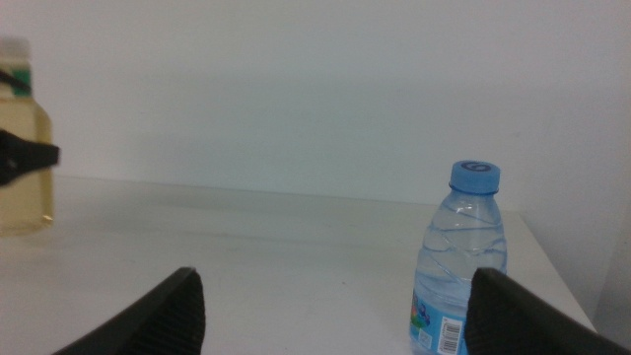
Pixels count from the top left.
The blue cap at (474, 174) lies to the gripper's right.
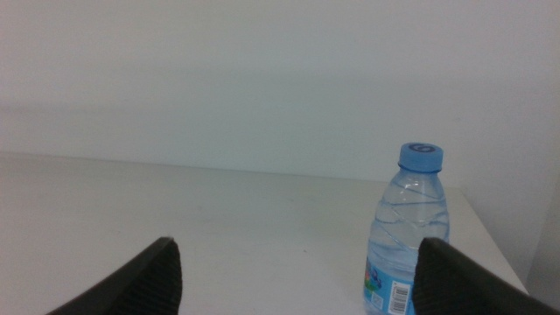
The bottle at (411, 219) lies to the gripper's right.
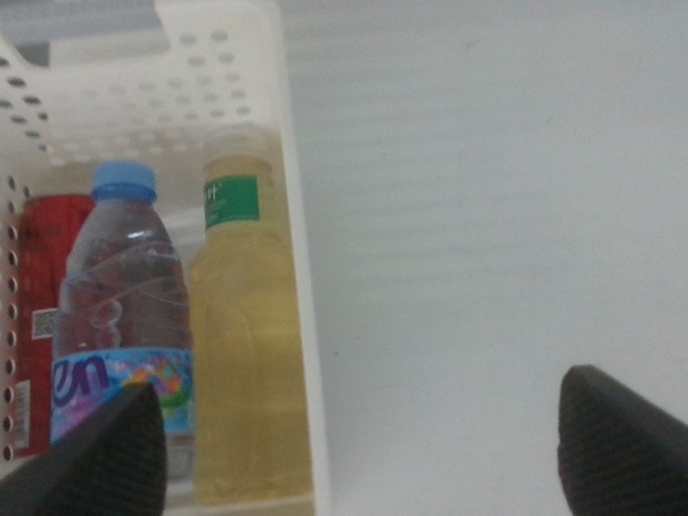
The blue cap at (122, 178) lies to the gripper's left.
